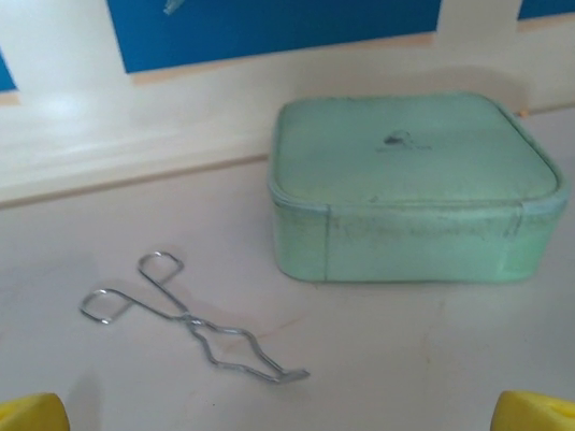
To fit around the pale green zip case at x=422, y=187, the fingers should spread 24.6 centimeters.
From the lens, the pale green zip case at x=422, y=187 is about 35.4 centimeters away.
